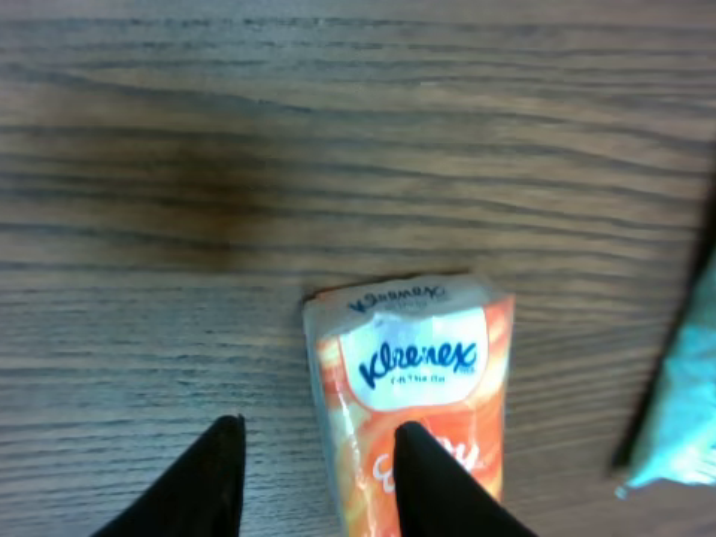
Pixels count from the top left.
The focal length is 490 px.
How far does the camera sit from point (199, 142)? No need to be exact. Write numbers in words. Five inches
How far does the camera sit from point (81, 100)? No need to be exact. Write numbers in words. Four inches
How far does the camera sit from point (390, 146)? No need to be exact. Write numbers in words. Five inches
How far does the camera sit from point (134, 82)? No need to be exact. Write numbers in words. Four inches
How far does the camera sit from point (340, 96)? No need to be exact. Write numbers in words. Five inches
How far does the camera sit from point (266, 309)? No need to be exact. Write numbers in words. Five inches
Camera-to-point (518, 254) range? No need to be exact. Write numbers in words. Six inches
